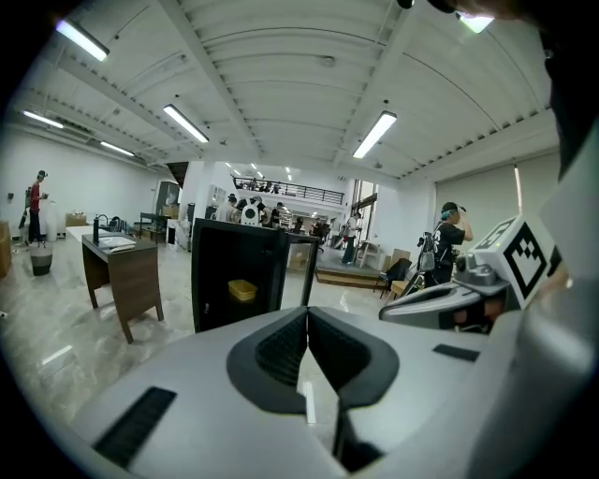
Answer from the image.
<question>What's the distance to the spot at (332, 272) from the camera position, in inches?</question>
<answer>123.3 inches</answer>
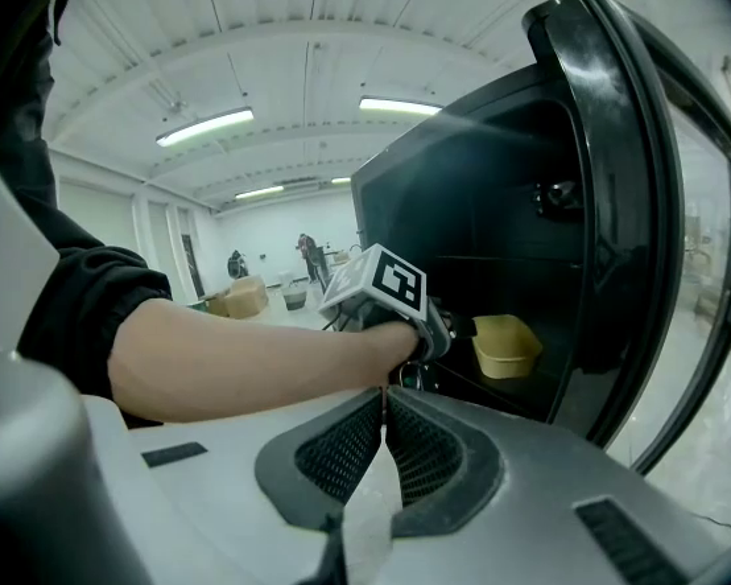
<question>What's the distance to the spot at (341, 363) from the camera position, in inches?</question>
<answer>5.8 inches</answer>
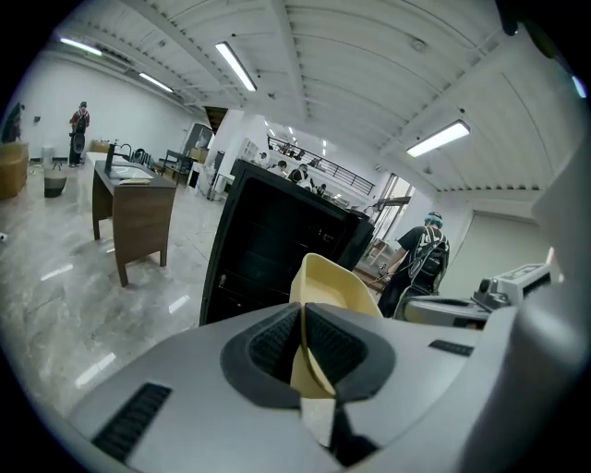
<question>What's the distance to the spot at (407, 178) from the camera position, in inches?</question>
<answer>107.3 inches</answer>
